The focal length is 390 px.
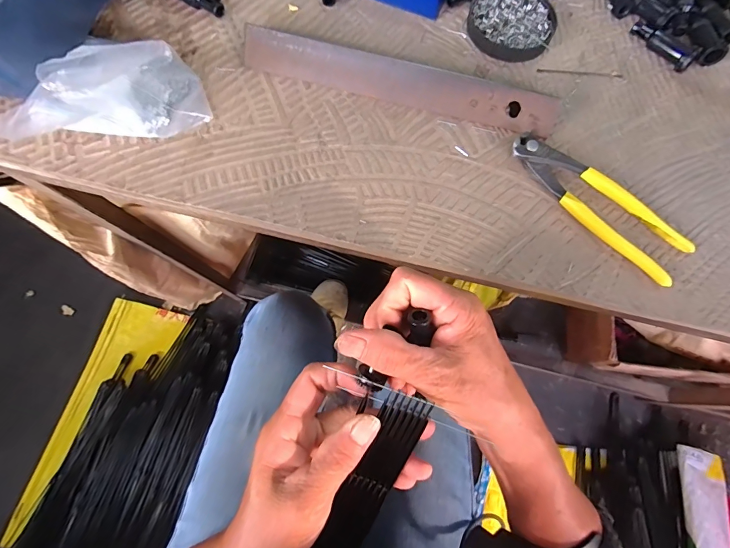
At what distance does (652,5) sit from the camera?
1.174ft

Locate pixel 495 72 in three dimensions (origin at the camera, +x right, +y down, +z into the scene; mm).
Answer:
(128, -197, 358)

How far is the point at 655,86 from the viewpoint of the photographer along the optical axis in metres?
0.350

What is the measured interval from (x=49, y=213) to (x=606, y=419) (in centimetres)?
123.9

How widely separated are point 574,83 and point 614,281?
0.656ft

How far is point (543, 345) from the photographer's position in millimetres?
1059

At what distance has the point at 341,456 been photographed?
220 millimetres

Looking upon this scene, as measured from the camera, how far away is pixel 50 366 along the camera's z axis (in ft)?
3.521

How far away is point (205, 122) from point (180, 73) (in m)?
0.049

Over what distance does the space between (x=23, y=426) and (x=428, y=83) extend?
1.255 m

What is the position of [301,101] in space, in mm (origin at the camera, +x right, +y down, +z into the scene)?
(-56, -158, 354)

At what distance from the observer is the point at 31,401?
41.51 inches

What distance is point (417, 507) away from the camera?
0.409 metres

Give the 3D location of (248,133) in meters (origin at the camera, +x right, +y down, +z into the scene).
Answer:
(-0.101, -0.125, 0.347)

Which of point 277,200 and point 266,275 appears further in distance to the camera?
point 266,275

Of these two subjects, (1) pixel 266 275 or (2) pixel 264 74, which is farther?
(1) pixel 266 275

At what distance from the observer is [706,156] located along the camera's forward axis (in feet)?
1.071

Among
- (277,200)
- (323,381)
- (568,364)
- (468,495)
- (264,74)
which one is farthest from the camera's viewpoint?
(568,364)

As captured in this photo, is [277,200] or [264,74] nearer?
[277,200]

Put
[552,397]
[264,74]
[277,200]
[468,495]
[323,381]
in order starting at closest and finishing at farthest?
[323,381]
[277,200]
[264,74]
[468,495]
[552,397]

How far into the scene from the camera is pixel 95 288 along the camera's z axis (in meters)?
1.118

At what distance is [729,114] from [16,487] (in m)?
1.513

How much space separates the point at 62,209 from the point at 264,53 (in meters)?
0.372
